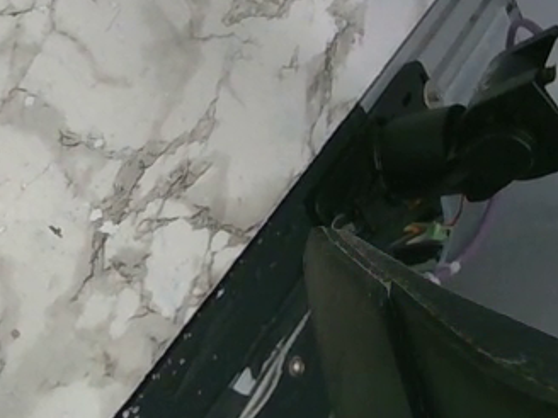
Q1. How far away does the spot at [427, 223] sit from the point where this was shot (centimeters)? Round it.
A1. Estimated at 58 cm.

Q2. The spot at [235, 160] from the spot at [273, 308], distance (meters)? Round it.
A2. It's about 0.09 m.

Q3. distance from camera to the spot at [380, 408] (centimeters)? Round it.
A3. The camera is 12 cm from the spot at [380, 408].

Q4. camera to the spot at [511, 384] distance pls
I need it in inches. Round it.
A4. 3 in from the camera.

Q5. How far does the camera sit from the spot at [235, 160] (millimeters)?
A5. It's about 457 mm away.

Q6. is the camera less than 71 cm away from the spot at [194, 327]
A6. yes

